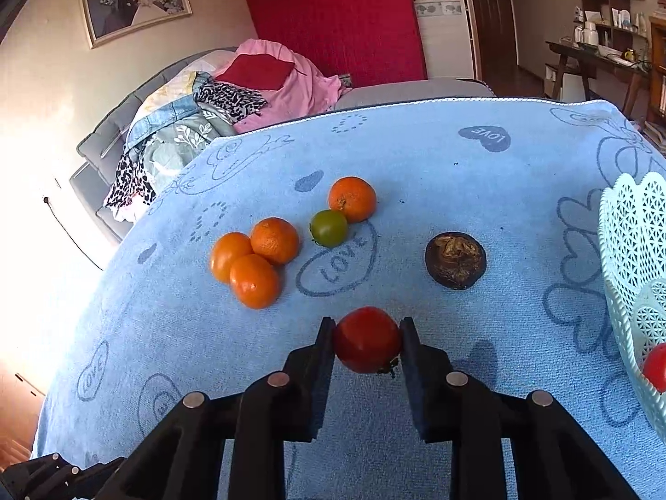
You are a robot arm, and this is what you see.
Of the small red tomato seen at (367,341) and the dark brown fruit seen at (454,255), the smaller one in real life is the small red tomato.
the location of the green tomato seen at (328,226) relative to the dark brown fruit seen at (454,255), in camera left/right, up/down, forward/back: 8cm to the left, 2cm up and 4cm forward
The answer for where the small red tomato seen at (367,341) is vertically in the image relative to the dark brown fruit seen at (454,255) is down.
toward the small red tomato seen at (367,341), the camera-relative depth direction for the green tomato seen at (328,226): closer
